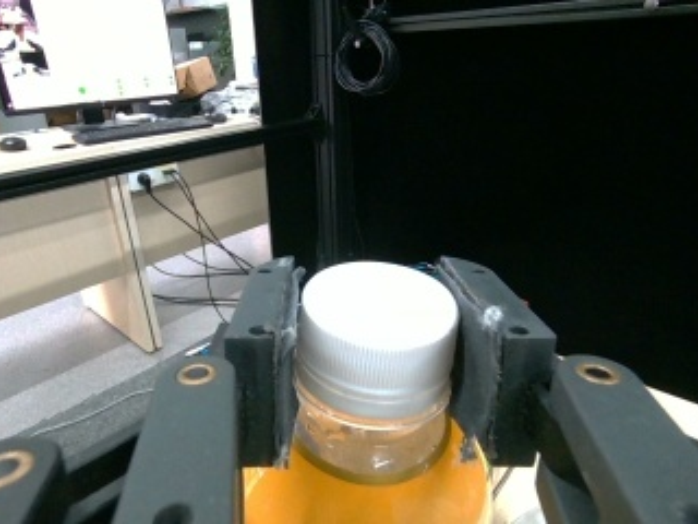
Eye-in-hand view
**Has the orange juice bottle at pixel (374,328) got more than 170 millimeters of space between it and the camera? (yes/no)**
No.

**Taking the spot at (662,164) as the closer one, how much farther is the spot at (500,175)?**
~203 millimeters.

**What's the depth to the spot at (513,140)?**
~1147 millimeters.

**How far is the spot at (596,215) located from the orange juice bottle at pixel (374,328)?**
~1167 millimeters.

